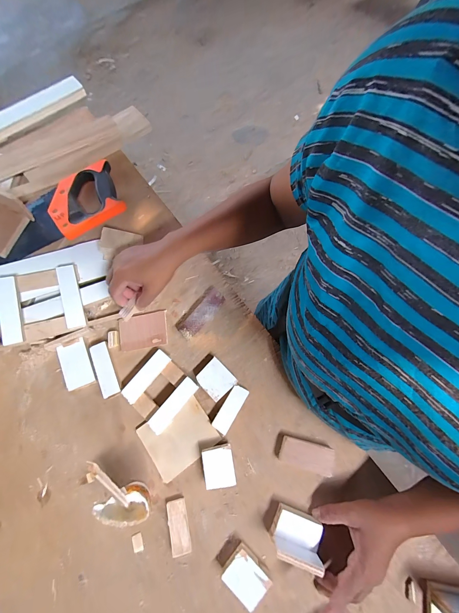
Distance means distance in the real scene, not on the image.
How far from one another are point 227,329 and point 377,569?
36.6cm

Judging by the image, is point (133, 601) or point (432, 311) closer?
point (432, 311)

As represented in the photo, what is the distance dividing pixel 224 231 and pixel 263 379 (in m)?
0.252

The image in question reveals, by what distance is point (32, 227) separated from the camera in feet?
1.520

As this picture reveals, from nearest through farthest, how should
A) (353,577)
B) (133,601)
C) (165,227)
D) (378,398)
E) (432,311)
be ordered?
(432,311), (378,398), (353,577), (133,601), (165,227)

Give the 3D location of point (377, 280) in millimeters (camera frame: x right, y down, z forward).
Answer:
(120, -21, 207)

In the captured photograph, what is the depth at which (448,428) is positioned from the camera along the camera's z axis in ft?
0.674

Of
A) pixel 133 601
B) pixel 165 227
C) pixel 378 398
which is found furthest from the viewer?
pixel 165 227

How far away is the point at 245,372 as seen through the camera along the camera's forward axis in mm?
436

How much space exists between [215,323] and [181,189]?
128.7 cm

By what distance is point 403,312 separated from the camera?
0.640 feet

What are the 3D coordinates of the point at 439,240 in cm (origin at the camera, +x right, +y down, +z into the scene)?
(13.8, -4.4, 16.8)

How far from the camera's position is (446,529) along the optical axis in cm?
32.2

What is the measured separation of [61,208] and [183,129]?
57.85 inches

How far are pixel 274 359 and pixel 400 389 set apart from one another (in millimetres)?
233

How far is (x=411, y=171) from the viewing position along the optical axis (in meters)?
0.168

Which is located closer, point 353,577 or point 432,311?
point 432,311

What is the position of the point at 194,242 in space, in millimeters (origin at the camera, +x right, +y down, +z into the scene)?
(-54, -96, 385)

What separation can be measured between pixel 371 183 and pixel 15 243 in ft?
1.780

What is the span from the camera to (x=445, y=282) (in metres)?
0.170

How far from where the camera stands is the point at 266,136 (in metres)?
1.559

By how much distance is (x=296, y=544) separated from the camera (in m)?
0.349

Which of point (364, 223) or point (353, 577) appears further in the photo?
point (353, 577)
